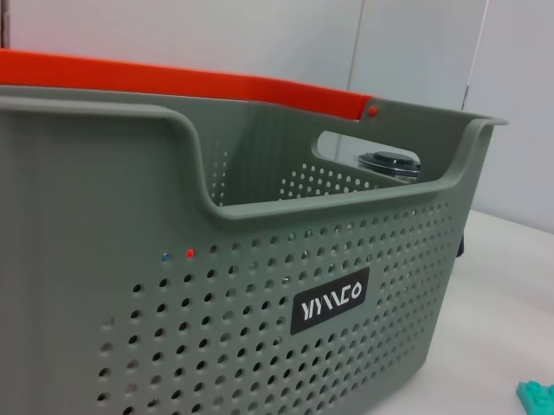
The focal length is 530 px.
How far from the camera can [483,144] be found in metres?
0.334

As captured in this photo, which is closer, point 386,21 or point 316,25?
point 316,25

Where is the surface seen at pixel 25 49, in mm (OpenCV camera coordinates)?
(-173, -114, 375)

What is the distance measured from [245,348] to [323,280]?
50 millimetres

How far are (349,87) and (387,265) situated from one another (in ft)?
1.312

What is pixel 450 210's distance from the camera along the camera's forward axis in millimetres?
335

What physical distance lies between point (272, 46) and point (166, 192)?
15.66 inches

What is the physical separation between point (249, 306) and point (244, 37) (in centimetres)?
35.4

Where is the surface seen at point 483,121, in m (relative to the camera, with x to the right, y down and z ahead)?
(0.125, -0.053, 0.315)

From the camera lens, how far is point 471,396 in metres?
0.382

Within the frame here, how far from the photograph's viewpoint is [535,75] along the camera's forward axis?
33.16 inches

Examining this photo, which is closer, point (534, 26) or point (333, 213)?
point (333, 213)

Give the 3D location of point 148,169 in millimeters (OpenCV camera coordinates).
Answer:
(-39, -13, 168)

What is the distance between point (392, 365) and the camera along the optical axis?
0.338m

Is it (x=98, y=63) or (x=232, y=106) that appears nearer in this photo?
(x=98, y=63)

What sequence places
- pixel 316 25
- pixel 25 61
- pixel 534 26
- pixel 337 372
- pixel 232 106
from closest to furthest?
pixel 337 372 < pixel 25 61 < pixel 232 106 < pixel 316 25 < pixel 534 26

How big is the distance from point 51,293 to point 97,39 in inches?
11.74

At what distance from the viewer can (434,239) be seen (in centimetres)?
32.9

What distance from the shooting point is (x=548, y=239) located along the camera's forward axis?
0.815 m

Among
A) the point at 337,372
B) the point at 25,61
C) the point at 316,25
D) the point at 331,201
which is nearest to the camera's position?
the point at 331,201

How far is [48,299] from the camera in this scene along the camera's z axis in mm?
162

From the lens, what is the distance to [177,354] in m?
0.203

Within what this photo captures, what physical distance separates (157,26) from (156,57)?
0.98 inches
